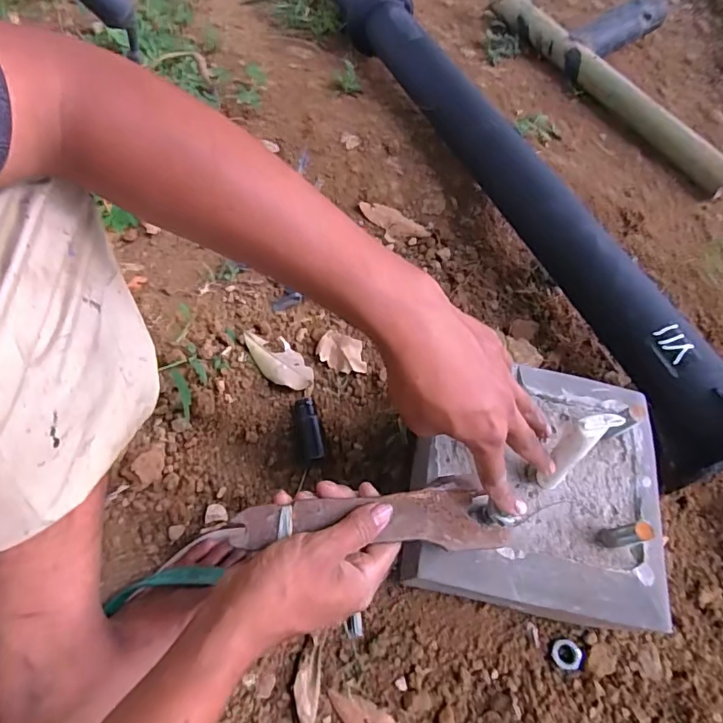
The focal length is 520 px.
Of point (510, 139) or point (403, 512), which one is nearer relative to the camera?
point (403, 512)

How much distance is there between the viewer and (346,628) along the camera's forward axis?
1.663ft

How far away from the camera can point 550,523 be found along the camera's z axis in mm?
449

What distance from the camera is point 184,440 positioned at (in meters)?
0.582

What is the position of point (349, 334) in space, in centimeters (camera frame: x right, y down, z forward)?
(-1.6, -3.7, 67.2)

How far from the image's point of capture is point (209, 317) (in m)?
0.662

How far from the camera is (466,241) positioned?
0.767 metres

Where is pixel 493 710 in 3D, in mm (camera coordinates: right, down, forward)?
(119, 314, 488)

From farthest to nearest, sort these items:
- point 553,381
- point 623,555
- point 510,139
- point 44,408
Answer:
point 510,139 > point 553,381 > point 623,555 > point 44,408

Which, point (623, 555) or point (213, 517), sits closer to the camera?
point (623, 555)

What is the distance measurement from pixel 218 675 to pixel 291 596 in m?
0.057

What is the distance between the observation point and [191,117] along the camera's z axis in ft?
0.901

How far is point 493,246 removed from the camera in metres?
0.766

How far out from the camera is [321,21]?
3.153ft

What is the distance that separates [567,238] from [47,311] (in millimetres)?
598

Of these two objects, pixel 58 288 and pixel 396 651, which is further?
pixel 396 651

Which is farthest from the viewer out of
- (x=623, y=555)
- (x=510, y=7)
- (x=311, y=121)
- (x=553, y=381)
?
(x=510, y=7)

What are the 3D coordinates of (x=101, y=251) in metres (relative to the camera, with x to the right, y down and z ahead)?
(-0.182, -0.077, 0.354)

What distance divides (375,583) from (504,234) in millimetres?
573

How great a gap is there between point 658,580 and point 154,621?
1.364 feet

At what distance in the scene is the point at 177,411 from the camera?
59.7 centimetres

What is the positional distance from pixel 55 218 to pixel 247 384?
0.343 m

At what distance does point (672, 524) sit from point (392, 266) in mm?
492
